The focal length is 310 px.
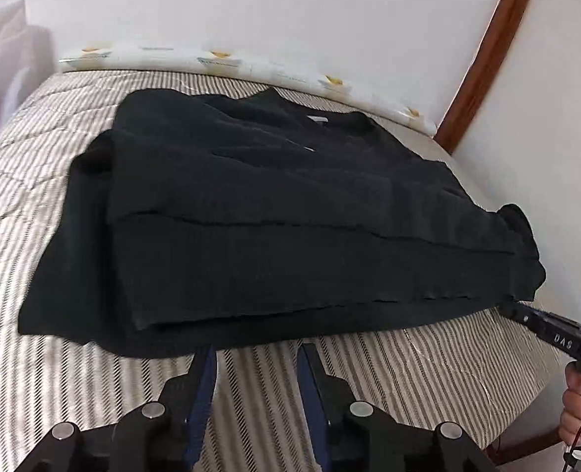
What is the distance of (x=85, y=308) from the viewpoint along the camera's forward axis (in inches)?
5.13

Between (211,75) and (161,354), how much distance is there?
521 mm

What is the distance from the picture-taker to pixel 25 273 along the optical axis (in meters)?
0.14

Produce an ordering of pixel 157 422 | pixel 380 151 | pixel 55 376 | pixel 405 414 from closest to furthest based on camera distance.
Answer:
1. pixel 157 422
2. pixel 55 376
3. pixel 405 414
4. pixel 380 151

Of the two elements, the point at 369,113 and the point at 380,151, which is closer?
the point at 380,151

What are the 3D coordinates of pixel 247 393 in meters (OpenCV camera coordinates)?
(-0.022, 0.084, 0.146)

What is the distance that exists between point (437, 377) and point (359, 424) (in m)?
0.17

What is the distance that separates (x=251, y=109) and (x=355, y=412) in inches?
14.85

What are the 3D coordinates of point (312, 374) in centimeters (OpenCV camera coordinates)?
(0.8, 4.4, 9.1)

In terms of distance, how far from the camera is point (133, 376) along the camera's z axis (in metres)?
0.13

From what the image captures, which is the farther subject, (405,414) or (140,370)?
(405,414)

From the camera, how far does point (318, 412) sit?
0.248 ft

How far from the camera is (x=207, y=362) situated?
9.7 cm

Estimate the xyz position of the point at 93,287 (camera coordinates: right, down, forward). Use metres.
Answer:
(-0.103, 0.025, 0.134)

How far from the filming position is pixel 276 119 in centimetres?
38.9

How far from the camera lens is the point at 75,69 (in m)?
0.38

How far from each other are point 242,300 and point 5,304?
151 millimetres

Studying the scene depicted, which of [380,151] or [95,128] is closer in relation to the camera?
[95,128]

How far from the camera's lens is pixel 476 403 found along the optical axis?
18.8 centimetres

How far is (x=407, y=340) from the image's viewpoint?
0.21 metres

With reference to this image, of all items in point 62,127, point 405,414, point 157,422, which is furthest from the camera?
point 62,127

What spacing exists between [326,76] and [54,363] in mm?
675

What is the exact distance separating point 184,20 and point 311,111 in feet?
1.01
